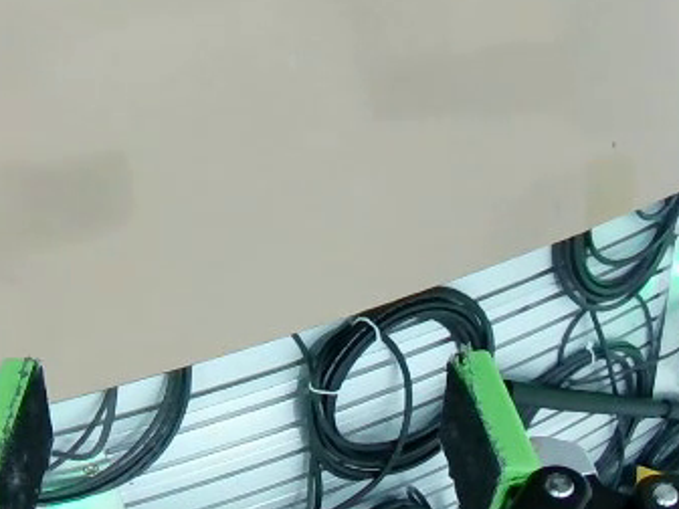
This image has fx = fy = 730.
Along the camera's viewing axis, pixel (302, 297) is 377 millimeters out.
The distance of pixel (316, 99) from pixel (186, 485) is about 373 millimeters.
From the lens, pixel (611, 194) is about 454 millimeters away.
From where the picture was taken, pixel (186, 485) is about 575 millimeters away.
